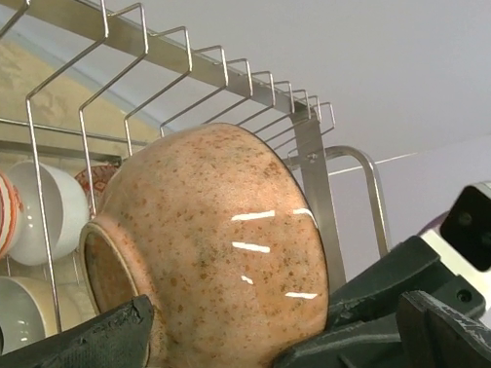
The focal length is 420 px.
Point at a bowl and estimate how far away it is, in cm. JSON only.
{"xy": [201, 239], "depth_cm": 15.1}
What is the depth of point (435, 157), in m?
0.887
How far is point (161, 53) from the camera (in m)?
0.255
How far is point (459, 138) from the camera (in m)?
0.857
